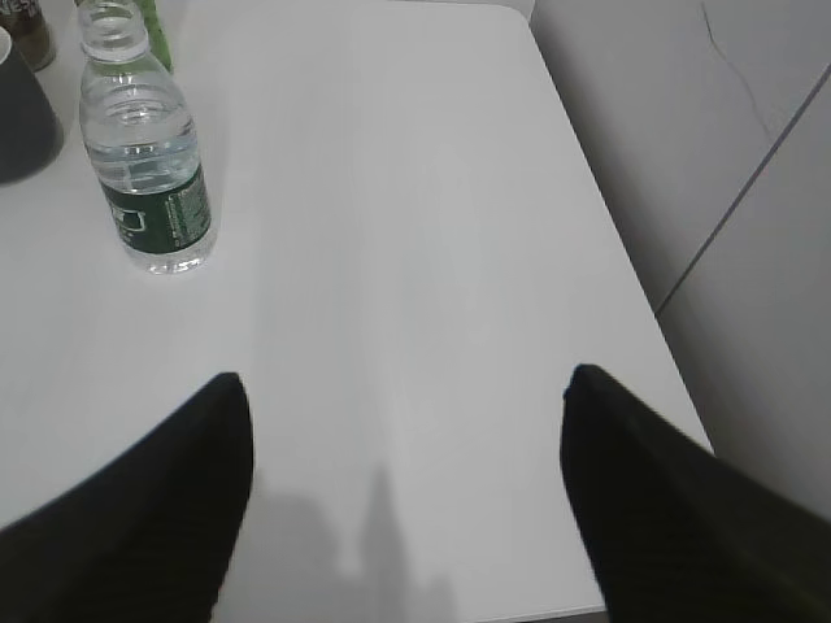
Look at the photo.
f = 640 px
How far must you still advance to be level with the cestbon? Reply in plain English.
I'd say 24.6 cm.
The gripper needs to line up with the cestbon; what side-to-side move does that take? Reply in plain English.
Just about 14.1 cm left.
